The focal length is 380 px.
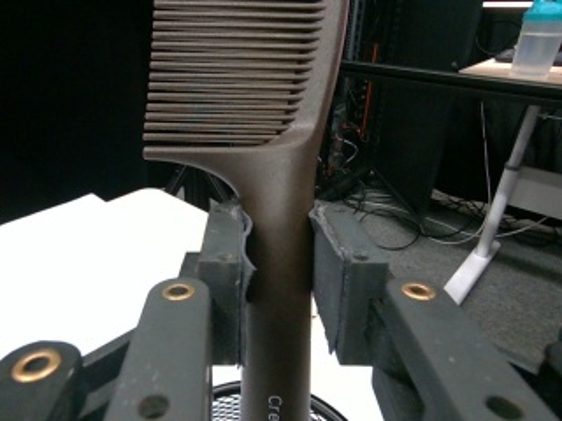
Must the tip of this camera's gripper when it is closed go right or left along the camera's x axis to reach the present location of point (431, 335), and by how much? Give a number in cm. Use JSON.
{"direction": "right", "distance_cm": 2.5}

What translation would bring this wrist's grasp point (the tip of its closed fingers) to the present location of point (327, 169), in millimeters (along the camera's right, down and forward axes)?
(220, -204, 1743)

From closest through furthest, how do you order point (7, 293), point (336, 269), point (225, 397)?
point (336, 269) < point (225, 397) < point (7, 293)

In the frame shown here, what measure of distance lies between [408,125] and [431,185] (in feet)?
0.950

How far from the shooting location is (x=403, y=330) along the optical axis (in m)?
0.065

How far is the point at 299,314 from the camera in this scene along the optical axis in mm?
100

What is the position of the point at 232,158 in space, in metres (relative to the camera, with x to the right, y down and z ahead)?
(-0.012, -0.013, 0.096)

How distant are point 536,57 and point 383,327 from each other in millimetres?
1078

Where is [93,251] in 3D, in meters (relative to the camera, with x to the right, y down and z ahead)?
(-0.203, 0.045, 0.397)

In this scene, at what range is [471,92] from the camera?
2.760ft

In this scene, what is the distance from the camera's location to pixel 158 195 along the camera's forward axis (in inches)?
21.65

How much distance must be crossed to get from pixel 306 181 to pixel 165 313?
5.1 cm

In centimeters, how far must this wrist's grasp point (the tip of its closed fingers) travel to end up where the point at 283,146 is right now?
2.8

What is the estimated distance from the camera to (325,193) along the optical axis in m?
1.825

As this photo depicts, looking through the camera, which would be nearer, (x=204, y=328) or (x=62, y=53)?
(x=204, y=328)

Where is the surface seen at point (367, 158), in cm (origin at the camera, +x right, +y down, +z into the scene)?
(43.7, -26.4, 199.3)

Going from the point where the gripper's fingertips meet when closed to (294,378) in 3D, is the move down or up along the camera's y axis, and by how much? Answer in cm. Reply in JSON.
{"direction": "down", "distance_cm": 3.9}

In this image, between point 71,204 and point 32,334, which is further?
point 71,204

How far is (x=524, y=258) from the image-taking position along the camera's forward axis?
1.582 meters

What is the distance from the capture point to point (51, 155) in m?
0.740

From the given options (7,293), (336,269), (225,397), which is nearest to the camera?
(336,269)

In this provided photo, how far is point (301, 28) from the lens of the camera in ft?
0.314

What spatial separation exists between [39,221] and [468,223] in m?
1.775

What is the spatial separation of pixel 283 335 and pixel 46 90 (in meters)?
0.808

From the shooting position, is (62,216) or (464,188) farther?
(464,188)

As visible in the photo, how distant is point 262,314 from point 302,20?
0.075m

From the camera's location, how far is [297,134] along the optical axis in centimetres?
9.8
